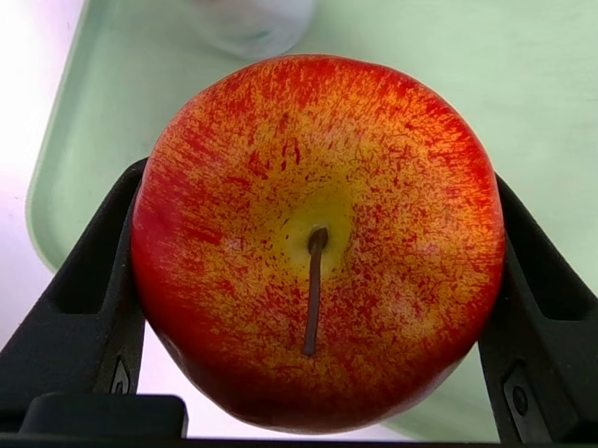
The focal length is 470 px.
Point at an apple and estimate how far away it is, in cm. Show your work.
Position in the image: (318, 238)
Edges: (130, 244), (504, 244)
Size in pixels = 504 - 130 = 374 px
True size ~ 7.1 cm
Distance from the camera = focal length * true size / size in pixels = 470 * 7.1 / 374 = 8.9 cm
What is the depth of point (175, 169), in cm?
8.7
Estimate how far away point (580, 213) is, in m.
0.185
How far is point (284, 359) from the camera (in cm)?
8.2
